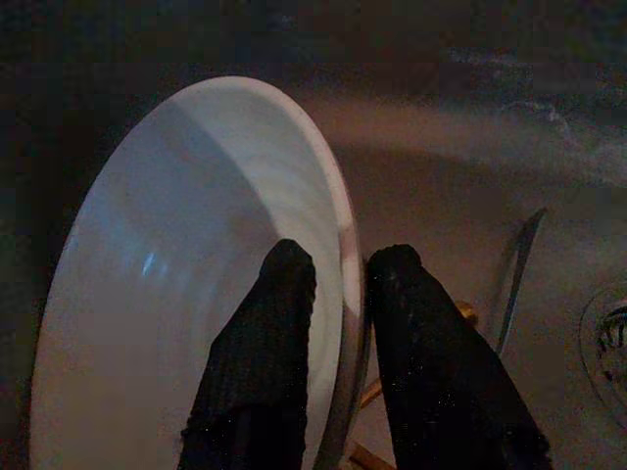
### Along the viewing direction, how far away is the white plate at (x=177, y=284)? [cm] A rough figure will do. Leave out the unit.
18

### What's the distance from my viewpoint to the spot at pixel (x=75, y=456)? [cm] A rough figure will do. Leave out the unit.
14

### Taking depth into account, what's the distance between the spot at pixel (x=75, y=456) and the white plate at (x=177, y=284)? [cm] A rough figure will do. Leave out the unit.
7

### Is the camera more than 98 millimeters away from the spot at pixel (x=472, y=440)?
no

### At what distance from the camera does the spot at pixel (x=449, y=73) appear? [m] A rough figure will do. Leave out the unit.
0.25

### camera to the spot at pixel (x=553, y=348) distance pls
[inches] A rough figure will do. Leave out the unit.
10

